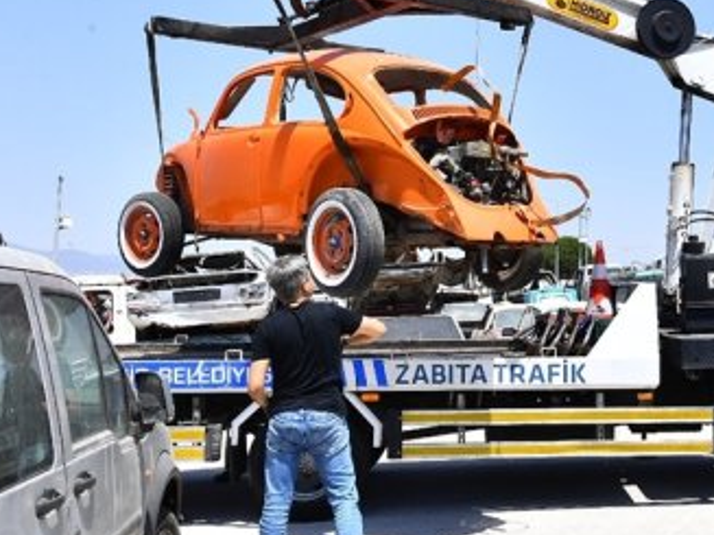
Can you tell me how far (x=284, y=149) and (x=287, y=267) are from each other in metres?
2.87

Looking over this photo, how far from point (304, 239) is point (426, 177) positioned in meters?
1.05

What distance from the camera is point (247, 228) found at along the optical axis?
29.4 feet

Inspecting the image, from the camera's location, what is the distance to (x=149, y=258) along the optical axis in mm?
9282

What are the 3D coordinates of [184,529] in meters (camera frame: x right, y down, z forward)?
(-1.19, 1.84, 8.16)

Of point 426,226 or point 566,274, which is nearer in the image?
point 426,226

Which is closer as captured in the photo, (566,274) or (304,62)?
(304,62)

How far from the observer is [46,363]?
3977 mm

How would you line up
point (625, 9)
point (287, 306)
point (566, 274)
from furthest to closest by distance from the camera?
point (566, 274) → point (625, 9) → point (287, 306)

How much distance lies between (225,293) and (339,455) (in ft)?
10.6

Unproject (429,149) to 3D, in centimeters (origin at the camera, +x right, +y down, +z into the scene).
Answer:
(54, -88, 826)

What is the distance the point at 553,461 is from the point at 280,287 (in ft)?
17.7

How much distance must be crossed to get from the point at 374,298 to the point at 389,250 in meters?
0.54

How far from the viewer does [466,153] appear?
8315 mm

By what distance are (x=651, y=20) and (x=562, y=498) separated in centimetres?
410

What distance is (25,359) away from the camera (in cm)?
377

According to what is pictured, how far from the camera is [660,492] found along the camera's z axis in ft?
28.7

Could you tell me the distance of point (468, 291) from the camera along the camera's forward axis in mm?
9830

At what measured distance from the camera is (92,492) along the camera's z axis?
13.8 ft

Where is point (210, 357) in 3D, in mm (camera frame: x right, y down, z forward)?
(-1060, 657, 8481)

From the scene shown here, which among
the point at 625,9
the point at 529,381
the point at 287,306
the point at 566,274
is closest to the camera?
the point at 287,306

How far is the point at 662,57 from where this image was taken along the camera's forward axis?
30.4 feet

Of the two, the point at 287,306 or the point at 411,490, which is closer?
the point at 287,306
